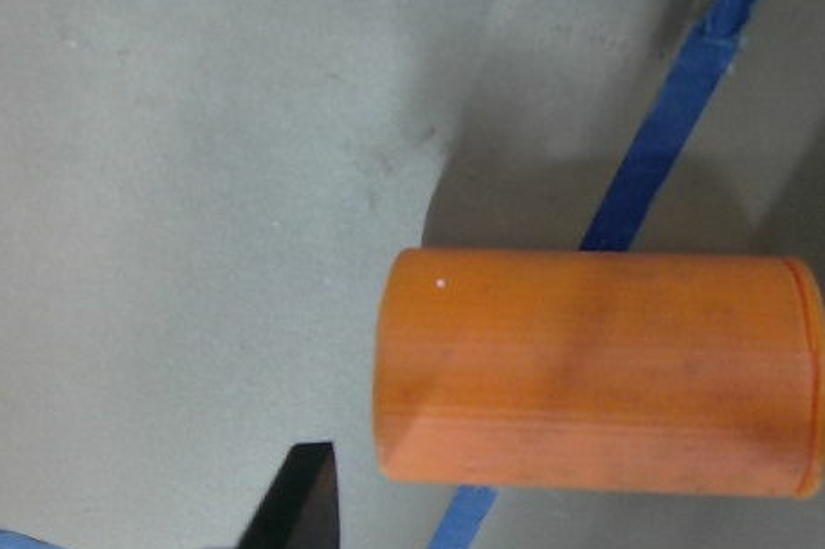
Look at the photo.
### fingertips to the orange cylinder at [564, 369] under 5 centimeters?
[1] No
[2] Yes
2

